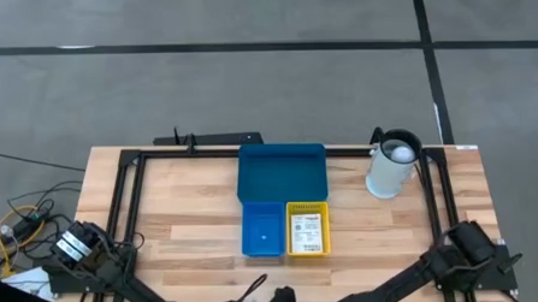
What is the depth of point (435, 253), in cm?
65.5
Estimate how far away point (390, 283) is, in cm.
69.5
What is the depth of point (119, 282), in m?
0.661
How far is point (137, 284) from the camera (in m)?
0.681
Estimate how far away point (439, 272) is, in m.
0.644
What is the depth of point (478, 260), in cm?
66.8
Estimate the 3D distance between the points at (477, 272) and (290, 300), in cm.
44.5
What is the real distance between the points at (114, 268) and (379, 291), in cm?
47.1
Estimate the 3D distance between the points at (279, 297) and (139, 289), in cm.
28.7
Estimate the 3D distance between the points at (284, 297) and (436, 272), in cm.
31.7
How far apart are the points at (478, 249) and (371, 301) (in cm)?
20.7
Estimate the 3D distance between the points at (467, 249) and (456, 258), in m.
0.246
